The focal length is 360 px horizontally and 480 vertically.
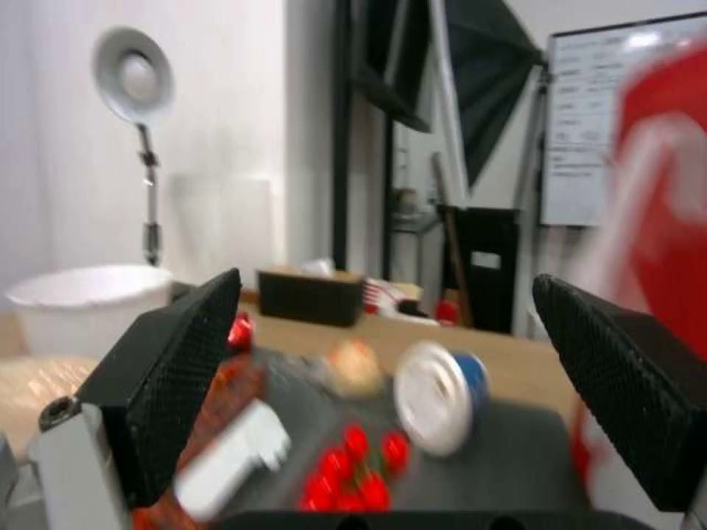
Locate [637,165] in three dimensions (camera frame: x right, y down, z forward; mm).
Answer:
(154, -41, 195)

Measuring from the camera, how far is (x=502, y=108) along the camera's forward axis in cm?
124.4

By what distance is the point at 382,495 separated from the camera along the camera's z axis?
0.317 metres

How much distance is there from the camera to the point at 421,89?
1.327 meters

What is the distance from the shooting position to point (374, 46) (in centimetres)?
91.3

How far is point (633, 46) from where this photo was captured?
2.046 metres

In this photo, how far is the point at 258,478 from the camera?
0.337 m

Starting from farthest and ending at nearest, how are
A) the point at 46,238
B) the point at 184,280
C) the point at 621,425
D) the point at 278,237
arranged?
1. the point at 46,238
2. the point at 184,280
3. the point at 278,237
4. the point at 621,425

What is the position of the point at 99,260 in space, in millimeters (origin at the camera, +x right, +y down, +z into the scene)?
(-804, -10, 1124)

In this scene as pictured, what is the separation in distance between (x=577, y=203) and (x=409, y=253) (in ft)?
3.900

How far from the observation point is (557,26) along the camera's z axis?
7.395 feet

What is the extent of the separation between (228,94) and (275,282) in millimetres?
389

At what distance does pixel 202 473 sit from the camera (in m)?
0.317

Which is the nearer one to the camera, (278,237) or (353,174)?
(278,237)

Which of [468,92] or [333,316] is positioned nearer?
[333,316]

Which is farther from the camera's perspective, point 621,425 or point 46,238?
point 46,238

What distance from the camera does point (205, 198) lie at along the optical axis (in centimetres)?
95.8

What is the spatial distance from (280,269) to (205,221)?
29.2 cm

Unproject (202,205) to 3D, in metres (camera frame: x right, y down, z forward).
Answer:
(-0.412, -0.121, 0.964)

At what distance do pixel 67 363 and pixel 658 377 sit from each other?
529mm

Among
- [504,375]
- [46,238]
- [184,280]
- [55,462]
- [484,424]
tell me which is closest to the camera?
[55,462]

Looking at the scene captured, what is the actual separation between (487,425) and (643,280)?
0.297 meters

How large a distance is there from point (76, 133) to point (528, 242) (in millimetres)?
2523
